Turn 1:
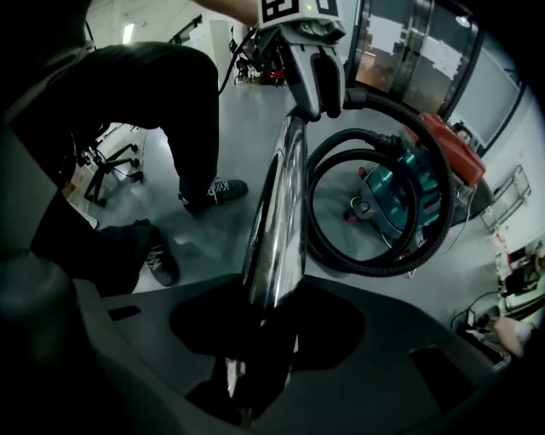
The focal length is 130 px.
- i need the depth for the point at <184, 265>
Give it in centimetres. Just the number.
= 41.2
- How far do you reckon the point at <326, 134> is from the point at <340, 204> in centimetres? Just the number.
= 65.9
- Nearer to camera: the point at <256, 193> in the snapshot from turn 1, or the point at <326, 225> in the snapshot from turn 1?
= point at <326, 225> in the snapshot from turn 1
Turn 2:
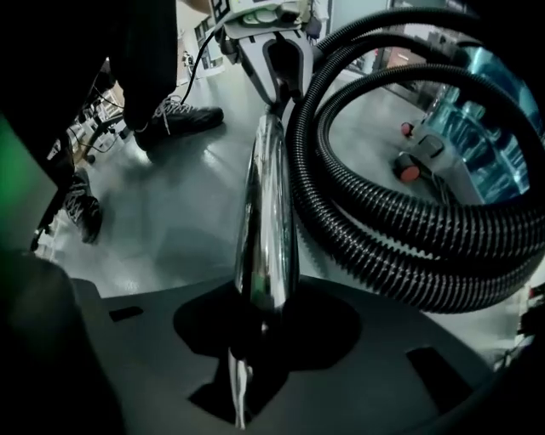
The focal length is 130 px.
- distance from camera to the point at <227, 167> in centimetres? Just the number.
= 22.5
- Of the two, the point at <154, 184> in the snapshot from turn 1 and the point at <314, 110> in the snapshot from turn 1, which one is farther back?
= point at <154, 184> in the snapshot from turn 1
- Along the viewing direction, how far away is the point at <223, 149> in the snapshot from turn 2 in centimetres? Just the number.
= 24.9
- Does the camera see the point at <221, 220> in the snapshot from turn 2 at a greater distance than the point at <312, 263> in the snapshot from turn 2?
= Yes.
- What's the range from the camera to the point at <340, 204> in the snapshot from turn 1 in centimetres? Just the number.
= 51.0
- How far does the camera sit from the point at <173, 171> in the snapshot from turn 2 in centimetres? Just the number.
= 23.6
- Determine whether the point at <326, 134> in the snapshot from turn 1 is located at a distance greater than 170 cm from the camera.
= No.
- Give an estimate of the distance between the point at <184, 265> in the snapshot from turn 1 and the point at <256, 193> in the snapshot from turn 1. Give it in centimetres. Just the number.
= 41.4
